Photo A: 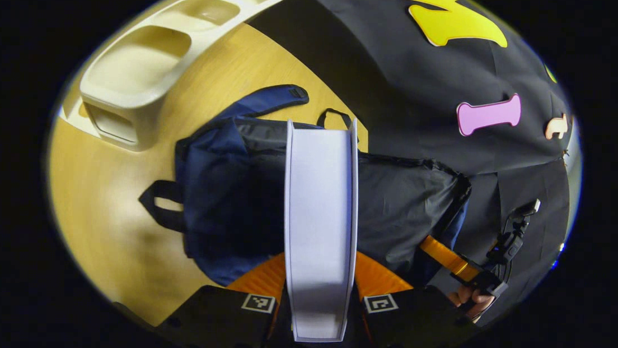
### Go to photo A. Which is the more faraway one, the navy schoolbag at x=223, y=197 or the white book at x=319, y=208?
The navy schoolbag

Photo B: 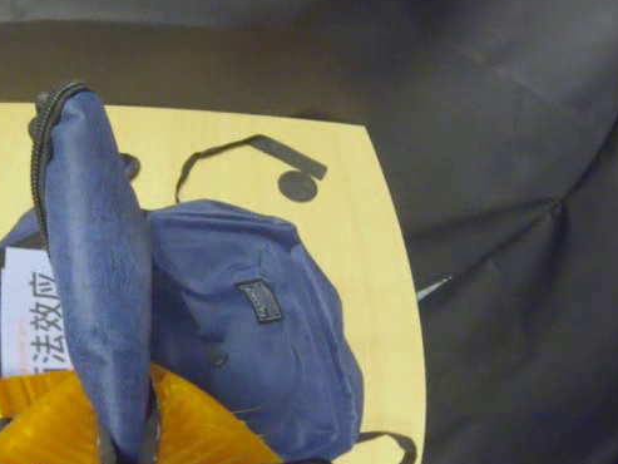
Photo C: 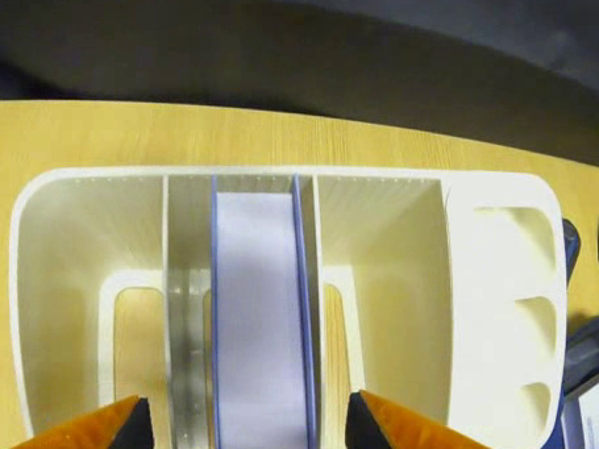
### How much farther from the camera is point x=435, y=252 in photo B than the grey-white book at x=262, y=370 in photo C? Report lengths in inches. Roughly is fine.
29 in

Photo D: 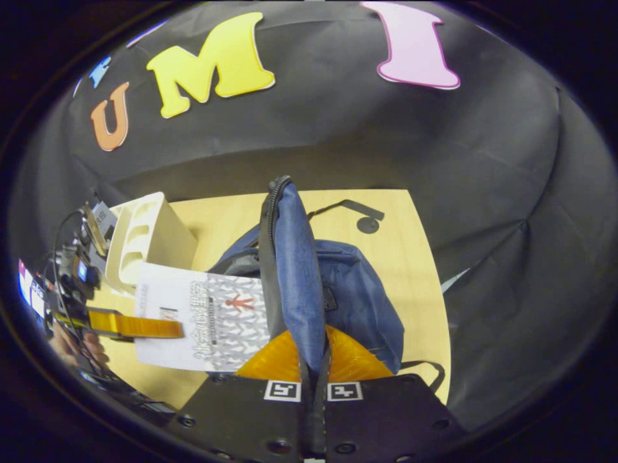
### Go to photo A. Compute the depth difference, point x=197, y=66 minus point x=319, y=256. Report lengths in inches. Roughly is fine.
4 in

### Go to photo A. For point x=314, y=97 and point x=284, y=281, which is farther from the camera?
Point x=314, y=97

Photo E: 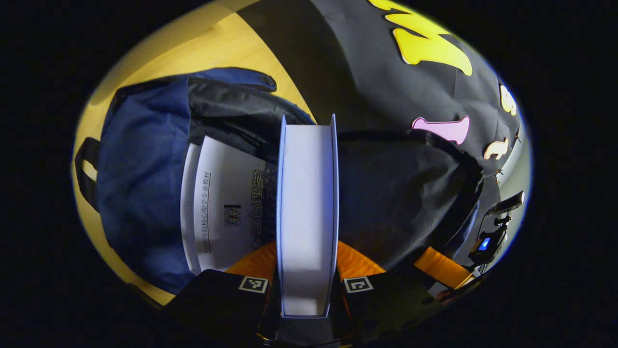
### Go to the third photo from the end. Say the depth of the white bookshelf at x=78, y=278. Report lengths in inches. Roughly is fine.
10 in

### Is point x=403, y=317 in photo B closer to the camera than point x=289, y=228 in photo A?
Nope

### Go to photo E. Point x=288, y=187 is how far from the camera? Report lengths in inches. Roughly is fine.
4 in

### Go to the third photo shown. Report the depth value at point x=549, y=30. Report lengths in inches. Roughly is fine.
12 in

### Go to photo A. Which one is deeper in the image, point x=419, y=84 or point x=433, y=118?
Point x=433, y=118

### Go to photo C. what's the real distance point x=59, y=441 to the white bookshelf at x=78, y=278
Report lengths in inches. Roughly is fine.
7 in

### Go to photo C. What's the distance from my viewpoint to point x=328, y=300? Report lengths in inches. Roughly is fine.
15 in

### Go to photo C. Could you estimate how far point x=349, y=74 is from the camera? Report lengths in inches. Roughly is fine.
15 in

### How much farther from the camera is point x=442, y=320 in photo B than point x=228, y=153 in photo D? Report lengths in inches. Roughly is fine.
19 in

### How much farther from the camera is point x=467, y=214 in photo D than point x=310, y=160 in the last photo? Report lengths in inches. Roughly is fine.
16 in

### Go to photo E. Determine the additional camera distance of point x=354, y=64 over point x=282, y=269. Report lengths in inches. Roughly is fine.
7 in

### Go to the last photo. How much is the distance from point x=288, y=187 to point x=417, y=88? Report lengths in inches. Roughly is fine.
17 in

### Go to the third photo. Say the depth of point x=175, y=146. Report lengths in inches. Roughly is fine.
16 in

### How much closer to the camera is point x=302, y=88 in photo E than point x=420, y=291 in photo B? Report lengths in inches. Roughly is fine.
26 in

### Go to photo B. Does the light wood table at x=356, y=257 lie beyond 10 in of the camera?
Yep

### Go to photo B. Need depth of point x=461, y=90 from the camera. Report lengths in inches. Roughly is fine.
23 in

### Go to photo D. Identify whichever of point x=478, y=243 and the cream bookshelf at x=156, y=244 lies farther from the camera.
Point x=478, y=243

